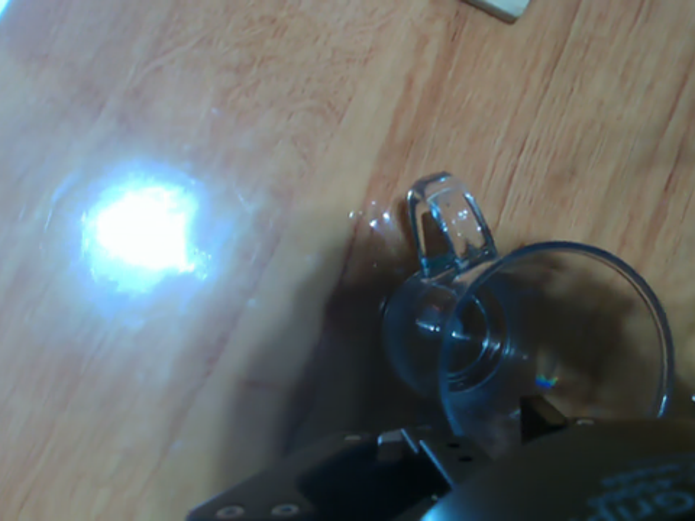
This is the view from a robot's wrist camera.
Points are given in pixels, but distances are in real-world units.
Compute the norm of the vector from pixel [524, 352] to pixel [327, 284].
Around 11.8 cm.
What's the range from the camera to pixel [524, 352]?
Around 36.5 cm.
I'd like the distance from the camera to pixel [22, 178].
Around 32.0 cm.
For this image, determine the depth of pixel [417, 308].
Around 35.4 cm.
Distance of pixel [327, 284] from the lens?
Around 34.8 cm.
